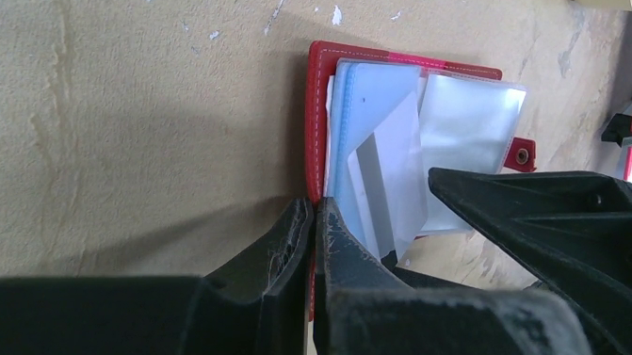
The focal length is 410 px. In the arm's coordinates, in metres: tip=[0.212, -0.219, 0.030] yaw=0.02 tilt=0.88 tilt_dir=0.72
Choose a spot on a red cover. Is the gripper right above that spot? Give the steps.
Red cover: pixel (326, 52)
Spot straight below the gripper: (277, 186)
Offset right in the picture ≈ 0.009 m
Offset up in the picture ≈ 0.055 m
Picture right, in the arm's axes = (cos(yaw), sin(yaw)) = (cos(0.02), sin(0.02)) = (1.000, 0.020)
Picture up, in the arm's axes = (-sin(yaw), cos(yaw)) = (-0.020, 1.000)
Move = offset right × picture right + offset up × picture up = 0.009 × (1.000, 0.020) + 0.055 × (-0.020, 1.000) = (0.008, 0.055) m
New position = tip + move = (0.212, -0.219) + (0.008, 0.055) = (0.220, -0.164) m
Length of the move = √(0.008² + 0.055²) = 0.056 m
Lined up (within 0.02 m)? 0.056 ≥ 0.02, so no
